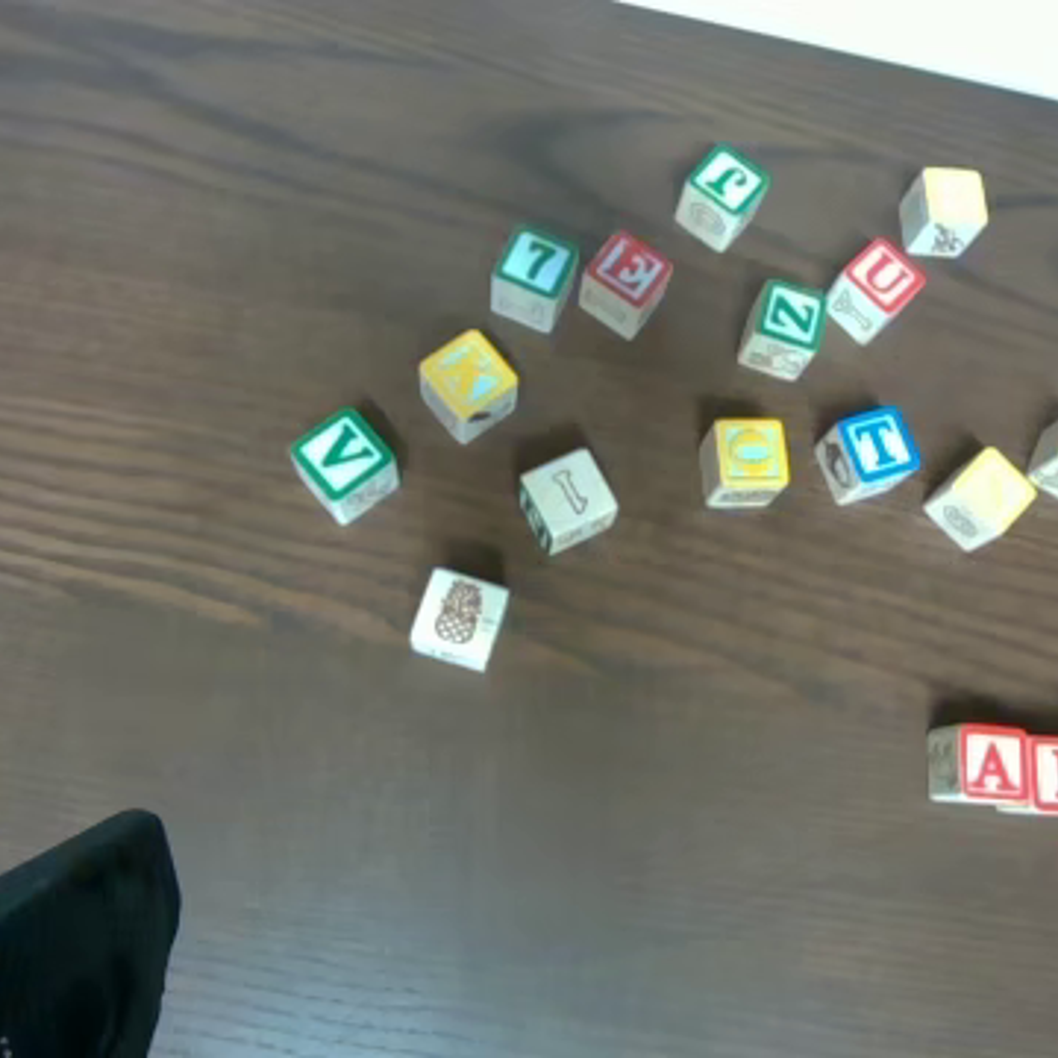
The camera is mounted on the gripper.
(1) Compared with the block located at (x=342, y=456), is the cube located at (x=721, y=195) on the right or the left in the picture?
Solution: right
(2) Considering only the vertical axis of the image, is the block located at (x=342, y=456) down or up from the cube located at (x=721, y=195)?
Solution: down
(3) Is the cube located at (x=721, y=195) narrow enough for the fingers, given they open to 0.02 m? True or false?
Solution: false
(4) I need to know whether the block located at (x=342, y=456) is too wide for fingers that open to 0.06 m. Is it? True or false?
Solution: false
